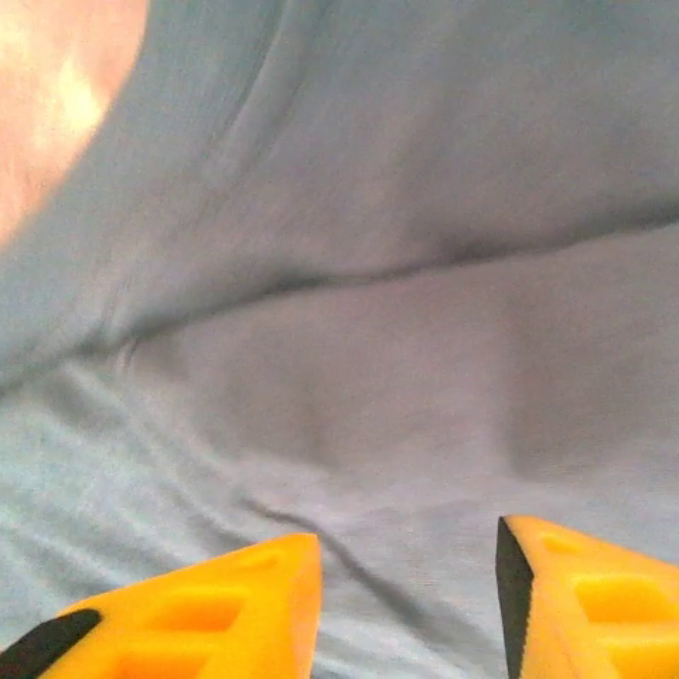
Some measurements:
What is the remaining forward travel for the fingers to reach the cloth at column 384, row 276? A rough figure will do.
0.03 m
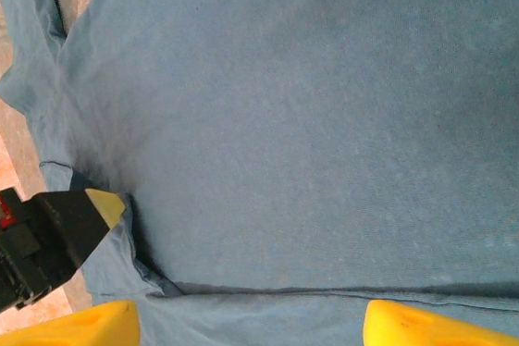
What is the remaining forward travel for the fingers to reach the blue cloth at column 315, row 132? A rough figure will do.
0.09 m
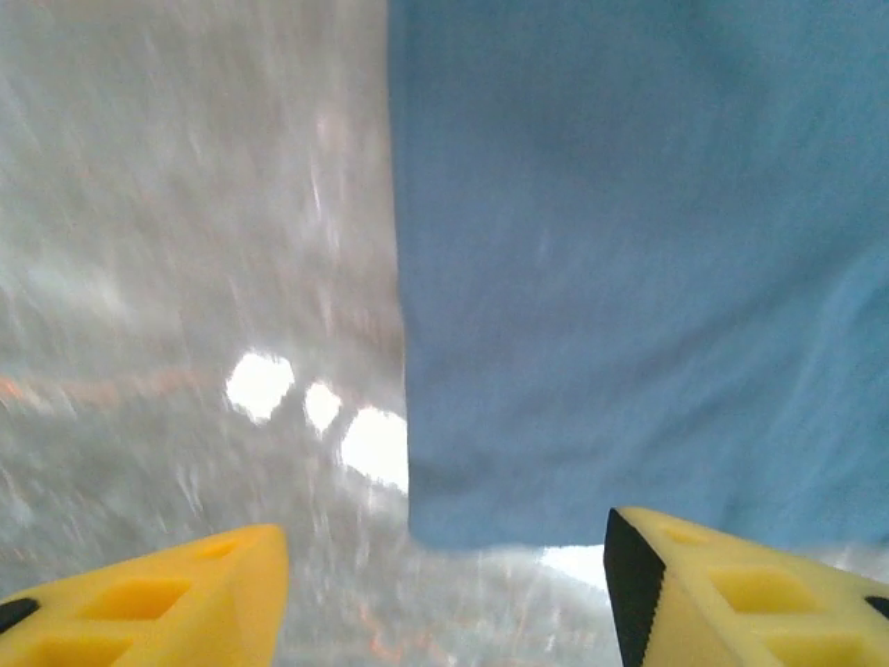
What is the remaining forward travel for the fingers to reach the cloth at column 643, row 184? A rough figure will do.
0.10 m
